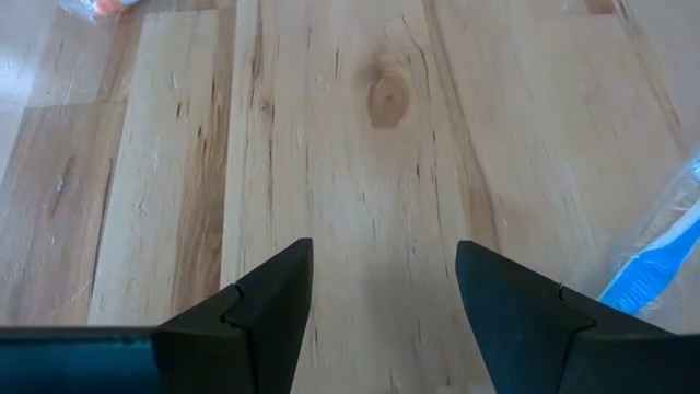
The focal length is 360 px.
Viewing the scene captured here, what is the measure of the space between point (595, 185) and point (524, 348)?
89mm

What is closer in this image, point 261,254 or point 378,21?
point 261,254

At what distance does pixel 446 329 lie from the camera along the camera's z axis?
11.4cm

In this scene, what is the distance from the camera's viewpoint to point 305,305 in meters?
0.10

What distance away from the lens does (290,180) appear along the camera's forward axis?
13.5 centimetres

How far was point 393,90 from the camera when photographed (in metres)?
0.15

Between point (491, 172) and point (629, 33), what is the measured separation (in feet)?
0.32

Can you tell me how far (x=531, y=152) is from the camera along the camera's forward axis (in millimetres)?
136

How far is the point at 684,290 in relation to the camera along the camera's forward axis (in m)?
0.12

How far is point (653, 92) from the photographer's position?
0.475 feet

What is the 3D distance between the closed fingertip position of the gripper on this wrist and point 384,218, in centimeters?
2.3

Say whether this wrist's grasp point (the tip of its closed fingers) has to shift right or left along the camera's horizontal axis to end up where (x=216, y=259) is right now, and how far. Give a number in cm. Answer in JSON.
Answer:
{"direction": "left", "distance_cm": 5.8}

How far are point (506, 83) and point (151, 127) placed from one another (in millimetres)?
149

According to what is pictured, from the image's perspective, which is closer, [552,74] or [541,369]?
[541,369]

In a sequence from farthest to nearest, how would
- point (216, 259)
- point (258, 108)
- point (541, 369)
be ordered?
point (258, 108) > point (216, 259) > point (541, 369)

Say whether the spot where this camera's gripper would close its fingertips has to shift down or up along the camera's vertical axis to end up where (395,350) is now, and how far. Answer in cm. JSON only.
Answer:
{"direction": "down", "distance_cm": 2.9}

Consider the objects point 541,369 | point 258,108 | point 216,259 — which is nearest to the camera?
point 541,369

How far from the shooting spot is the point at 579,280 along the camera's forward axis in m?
0.12

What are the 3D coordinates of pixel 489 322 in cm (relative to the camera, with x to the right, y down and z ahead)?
(3.3, 2.9, 8.5)

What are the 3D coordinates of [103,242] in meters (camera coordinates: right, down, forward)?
(-0.091, 0.015, 0.128)

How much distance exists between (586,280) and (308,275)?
9.3 centimetres

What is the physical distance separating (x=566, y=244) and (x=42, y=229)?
190 millimetres

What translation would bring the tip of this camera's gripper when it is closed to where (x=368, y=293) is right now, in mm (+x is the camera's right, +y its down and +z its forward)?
(-5, 12, 9)

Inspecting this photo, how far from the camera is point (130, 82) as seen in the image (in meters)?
0.15

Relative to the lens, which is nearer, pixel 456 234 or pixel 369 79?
pixel 456 234

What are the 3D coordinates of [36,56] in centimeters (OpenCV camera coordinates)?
(-14.4, -6.6, 16.0)
